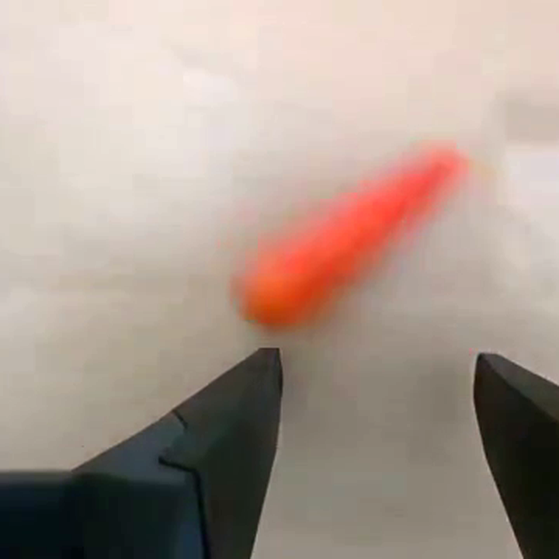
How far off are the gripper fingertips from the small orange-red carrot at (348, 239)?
2.9 centimeters.
